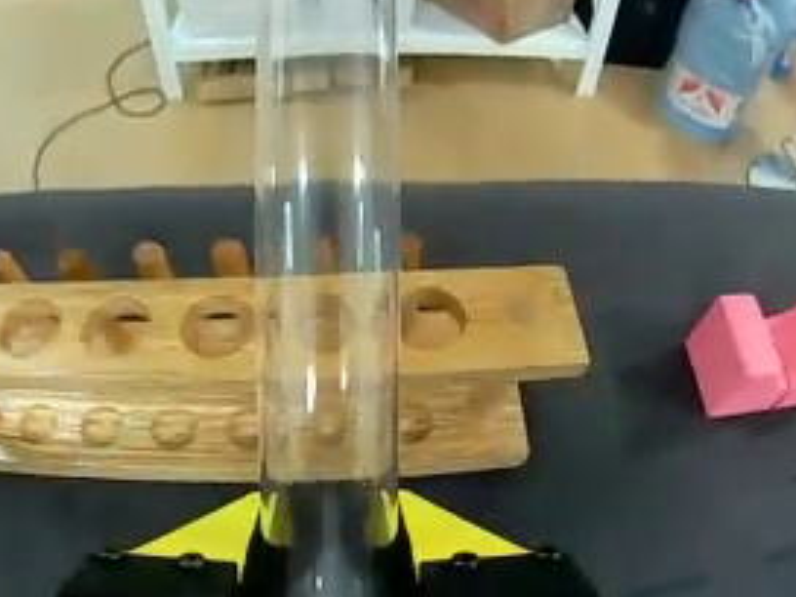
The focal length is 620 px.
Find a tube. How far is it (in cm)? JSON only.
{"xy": [332, 48], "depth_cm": 9.9}
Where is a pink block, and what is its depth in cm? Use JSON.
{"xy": [727, 346], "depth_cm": 22.6}
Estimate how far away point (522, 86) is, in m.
1.613
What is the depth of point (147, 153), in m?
1.483
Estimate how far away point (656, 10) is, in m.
1.505
